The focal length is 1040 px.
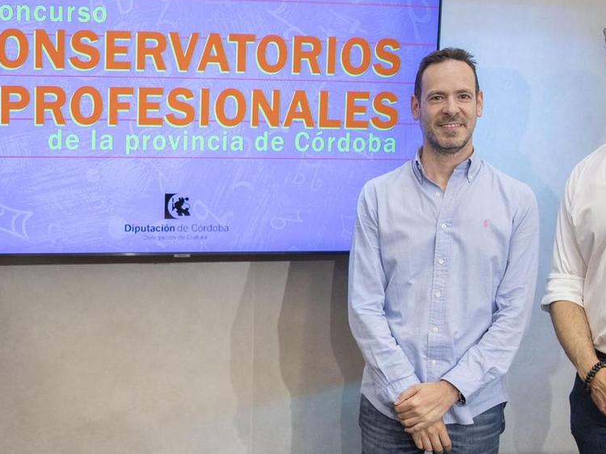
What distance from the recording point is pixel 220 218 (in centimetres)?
333

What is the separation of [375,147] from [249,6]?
1.99ft

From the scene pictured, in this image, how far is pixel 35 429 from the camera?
325 cm

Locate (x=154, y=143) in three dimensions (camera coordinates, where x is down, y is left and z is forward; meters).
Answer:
(-0.26, 0.47, 3.26)

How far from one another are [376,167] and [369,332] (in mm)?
628

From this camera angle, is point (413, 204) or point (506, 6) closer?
point (413, 204)

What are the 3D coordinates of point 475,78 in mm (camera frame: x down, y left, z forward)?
(-413, -468, 3101)

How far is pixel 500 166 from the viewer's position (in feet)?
12.1

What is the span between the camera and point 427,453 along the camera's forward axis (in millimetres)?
3545

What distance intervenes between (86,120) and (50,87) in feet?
0.49

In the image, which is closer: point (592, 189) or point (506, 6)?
point (592, 189)

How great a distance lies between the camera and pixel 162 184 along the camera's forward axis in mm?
3271

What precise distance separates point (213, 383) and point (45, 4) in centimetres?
133

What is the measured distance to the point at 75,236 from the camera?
319 cm

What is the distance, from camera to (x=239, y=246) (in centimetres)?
335

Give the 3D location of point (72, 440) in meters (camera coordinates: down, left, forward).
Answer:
(0.70, 0.74, 3.29)

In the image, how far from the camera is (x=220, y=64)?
3.32 meters

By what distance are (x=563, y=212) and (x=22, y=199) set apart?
1.57 meters

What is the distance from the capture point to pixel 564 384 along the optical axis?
149 inches

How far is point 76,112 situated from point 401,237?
1050 mm
